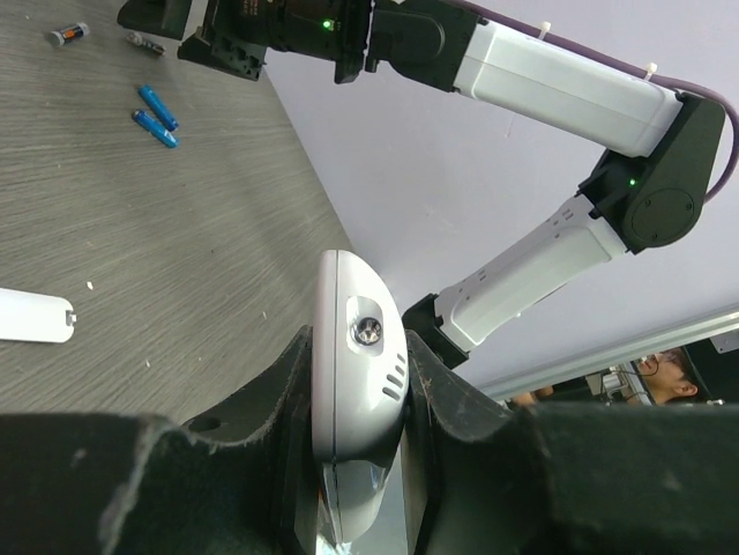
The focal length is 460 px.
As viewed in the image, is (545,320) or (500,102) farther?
(545,320)

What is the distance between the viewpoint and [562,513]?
32 millimetres

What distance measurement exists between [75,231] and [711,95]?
0.480m

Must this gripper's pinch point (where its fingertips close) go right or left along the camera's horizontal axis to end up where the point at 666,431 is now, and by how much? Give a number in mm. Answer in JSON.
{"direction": "right", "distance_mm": 25}

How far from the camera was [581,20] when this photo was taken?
25.54 inches

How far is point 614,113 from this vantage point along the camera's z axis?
1.173 ft

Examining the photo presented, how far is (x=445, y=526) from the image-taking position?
0.218ft

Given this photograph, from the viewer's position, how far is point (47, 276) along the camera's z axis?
25.8cm

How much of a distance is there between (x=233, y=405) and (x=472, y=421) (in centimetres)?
4.3

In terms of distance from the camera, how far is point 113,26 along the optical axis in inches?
15.82

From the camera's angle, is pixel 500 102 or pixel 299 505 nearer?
pixel 299 505

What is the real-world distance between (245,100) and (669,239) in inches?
20.40

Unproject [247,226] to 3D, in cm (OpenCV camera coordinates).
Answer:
(-13.1, -5.8, 48.3)

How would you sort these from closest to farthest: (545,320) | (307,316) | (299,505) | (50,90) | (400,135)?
(299,505)
(50,90)
(307,316)
(400,135)
(545,320)

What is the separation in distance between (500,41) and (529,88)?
1.70 inches

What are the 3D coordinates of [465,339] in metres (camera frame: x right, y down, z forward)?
(0.103, 0.064, 0.490)

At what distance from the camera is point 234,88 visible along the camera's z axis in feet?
1.913

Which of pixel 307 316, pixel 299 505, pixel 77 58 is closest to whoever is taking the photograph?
pixel 299 505

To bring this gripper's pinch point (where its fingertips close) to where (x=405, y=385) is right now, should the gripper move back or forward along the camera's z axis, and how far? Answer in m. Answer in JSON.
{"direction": "back", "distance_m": 0.052}

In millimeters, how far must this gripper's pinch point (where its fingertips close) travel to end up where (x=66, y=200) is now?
248

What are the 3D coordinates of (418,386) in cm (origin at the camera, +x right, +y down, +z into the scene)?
(1.0, 2.2, 9.4)

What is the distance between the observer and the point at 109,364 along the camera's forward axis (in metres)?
0.273

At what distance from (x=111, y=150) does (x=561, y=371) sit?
75.4 centimetres

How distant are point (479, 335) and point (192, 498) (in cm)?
46.8

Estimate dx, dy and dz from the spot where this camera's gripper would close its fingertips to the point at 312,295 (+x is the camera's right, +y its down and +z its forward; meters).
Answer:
(-0.069, 0.001, 0.415)

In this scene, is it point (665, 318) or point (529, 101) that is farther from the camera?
point (665, 318)

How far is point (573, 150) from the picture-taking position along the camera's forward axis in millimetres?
709
